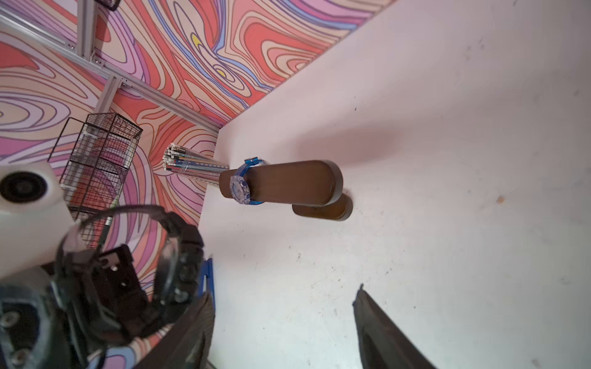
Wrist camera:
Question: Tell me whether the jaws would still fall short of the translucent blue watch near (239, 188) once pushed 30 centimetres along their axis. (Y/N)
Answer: N

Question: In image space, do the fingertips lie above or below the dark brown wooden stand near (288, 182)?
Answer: below

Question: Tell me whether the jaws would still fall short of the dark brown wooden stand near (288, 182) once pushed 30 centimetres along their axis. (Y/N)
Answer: N

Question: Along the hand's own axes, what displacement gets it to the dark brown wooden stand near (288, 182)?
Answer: 0.2 centimetres to the right, 2.1 centimetres down and 16.0 centimetres forward

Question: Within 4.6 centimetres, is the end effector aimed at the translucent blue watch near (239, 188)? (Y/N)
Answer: N

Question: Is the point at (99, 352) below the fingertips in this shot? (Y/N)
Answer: Y

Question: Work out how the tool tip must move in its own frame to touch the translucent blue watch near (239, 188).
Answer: 6.9 centimetres to the left, 5.1 centimetres down and 20.1 centimetres forward

